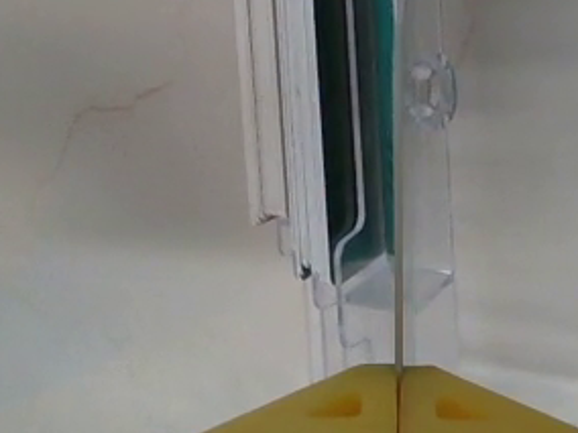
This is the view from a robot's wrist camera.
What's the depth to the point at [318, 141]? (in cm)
19.3 cm
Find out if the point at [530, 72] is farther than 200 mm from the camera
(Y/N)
Y
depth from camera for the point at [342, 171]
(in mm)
200 mm
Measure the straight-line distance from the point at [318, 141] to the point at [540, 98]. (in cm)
9.7 cm
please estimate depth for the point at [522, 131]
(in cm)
25.9 cm
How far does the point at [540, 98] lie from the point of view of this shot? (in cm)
25.2 cm
